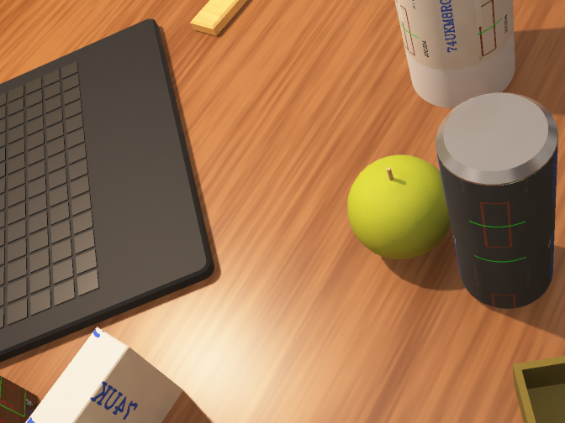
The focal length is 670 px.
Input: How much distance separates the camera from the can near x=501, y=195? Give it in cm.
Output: About 29.3 cm from the camera.
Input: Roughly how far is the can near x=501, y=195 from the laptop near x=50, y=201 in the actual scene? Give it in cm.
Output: approx 37.6 cm
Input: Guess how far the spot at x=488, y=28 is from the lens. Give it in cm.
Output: 42.7 cm or so.
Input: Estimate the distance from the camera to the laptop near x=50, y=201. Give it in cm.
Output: 54.0 cm from the camera.
